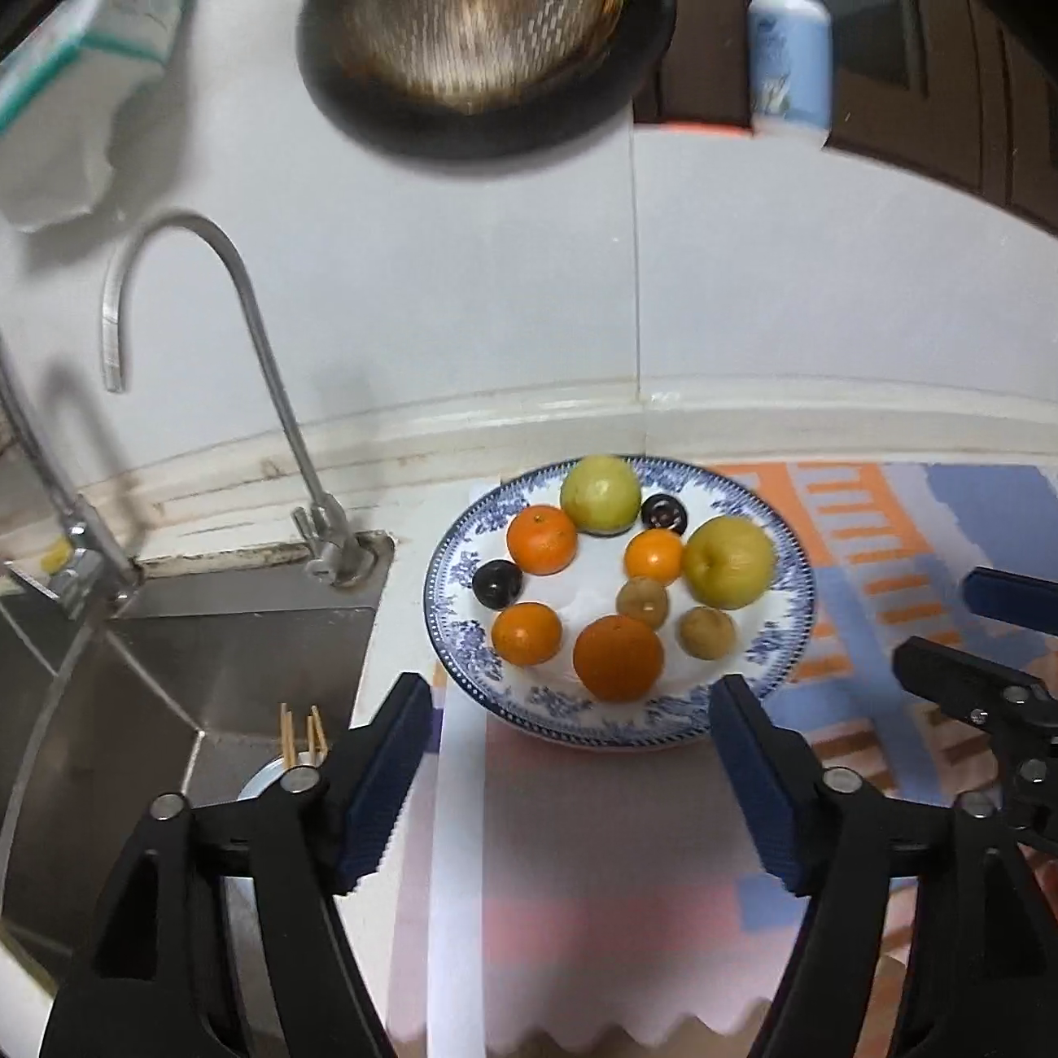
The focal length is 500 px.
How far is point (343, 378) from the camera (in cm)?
33.1
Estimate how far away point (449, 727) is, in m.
0.223
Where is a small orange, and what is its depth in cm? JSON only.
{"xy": [542, 534], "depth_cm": 27.5}
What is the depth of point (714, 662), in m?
0.234
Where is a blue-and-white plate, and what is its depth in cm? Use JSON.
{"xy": [542, 699], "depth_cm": 22.1}
